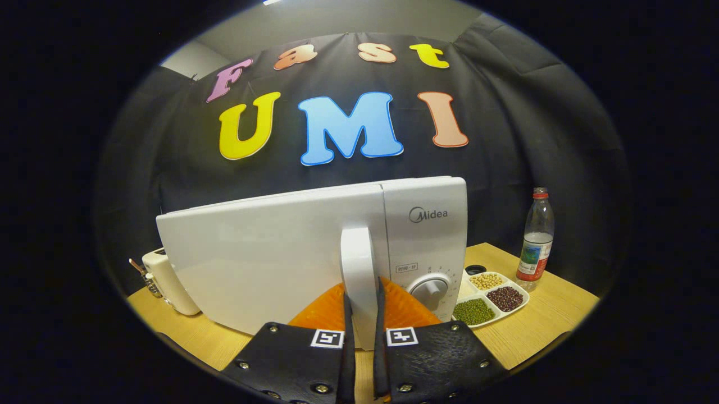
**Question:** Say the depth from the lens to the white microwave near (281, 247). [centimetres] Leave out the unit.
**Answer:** 14.1

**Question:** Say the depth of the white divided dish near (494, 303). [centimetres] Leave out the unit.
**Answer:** 19.7

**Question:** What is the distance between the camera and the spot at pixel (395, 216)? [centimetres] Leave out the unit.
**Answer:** 13.0

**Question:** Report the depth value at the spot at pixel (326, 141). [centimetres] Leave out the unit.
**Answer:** 54.5

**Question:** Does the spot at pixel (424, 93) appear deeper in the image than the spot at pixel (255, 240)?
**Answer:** yes

